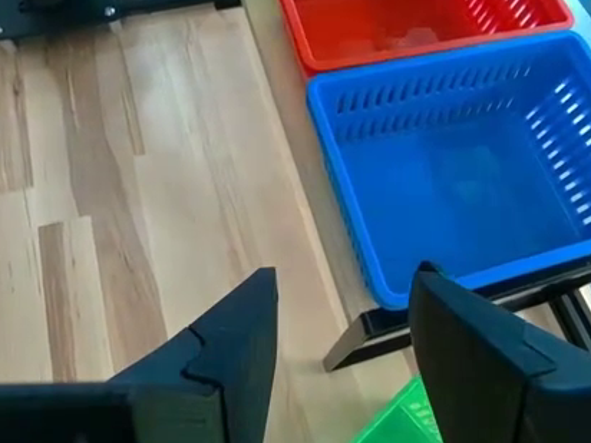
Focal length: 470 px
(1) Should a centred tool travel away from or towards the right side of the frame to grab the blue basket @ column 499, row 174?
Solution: towards
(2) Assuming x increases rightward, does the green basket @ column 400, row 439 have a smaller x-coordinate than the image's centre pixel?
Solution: no
